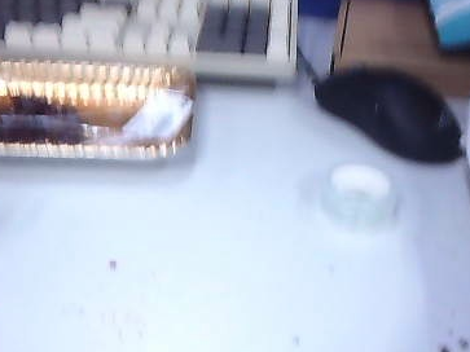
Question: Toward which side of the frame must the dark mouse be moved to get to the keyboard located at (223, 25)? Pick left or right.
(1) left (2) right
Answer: (1)

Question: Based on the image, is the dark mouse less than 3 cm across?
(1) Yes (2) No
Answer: (2)

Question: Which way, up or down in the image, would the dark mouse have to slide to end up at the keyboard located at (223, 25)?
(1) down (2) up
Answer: (2)

